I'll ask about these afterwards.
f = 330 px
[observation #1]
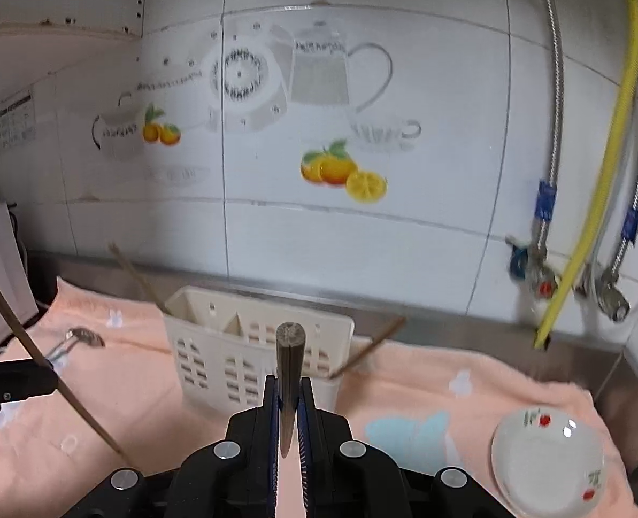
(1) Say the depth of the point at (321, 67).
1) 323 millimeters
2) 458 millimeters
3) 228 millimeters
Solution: 1) 323 millimeters
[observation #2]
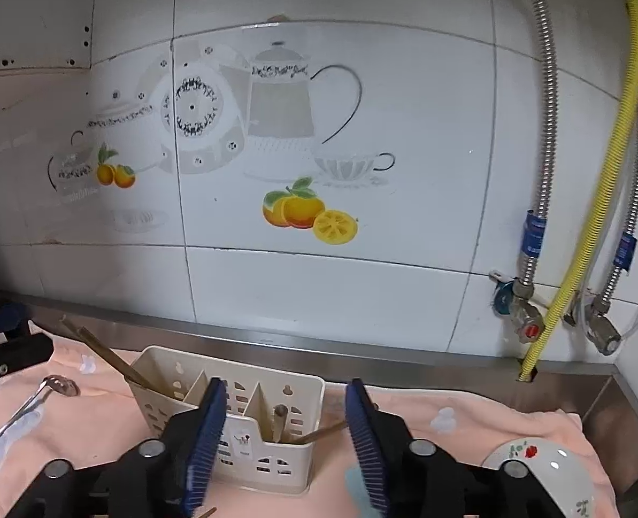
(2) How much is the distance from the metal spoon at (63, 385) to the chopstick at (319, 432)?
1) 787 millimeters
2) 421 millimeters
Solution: 2) 421 millimeters
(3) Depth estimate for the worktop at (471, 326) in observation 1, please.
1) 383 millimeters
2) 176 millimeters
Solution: 1) 383 millimeters
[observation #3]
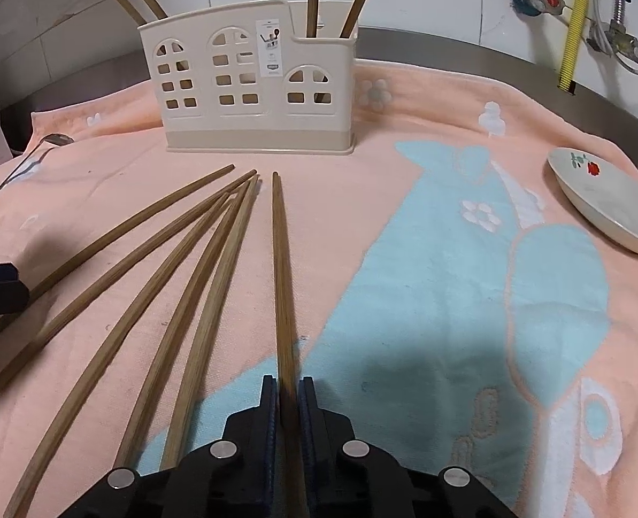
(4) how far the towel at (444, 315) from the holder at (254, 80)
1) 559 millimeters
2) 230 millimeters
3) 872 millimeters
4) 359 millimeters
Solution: 2) 230 millimeters
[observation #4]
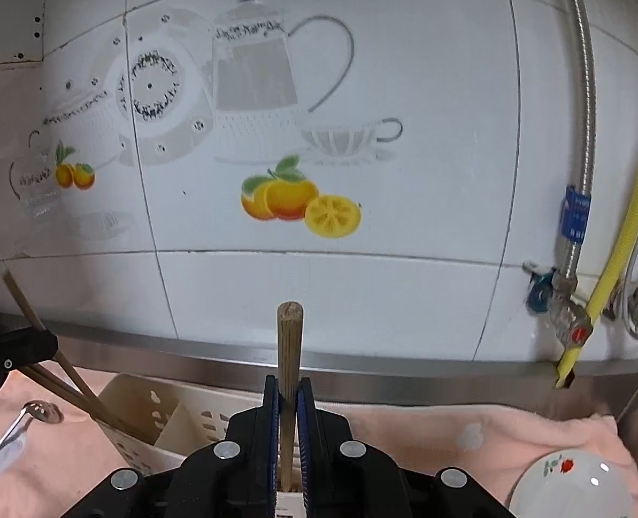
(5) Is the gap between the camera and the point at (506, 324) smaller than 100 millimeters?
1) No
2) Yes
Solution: 1) No
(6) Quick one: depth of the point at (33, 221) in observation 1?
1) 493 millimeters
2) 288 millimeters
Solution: 1) 493 millimeters
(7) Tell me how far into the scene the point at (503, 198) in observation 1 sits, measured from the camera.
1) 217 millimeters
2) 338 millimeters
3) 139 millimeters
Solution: 2) 338 millimeters
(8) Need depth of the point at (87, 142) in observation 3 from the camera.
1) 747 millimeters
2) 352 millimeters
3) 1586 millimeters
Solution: 2) 352 millimeters
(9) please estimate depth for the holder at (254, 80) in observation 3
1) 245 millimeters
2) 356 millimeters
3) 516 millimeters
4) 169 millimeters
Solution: 1) 245 millimeters
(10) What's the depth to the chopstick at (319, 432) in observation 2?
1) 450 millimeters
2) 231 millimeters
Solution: 2) 231 millimeters
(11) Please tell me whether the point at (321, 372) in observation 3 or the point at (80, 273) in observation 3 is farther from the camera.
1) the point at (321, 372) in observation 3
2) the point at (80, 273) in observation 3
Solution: 2) the point at (80, 273) in observation 3
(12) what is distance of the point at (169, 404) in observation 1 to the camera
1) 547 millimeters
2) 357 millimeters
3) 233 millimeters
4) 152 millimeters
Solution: 2) 357 millimeters
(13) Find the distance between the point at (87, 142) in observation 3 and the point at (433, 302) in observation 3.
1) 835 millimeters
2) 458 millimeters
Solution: 2) 458 millimeters
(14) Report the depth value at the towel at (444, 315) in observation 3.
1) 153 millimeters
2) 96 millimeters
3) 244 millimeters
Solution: 1) 153 millimeters
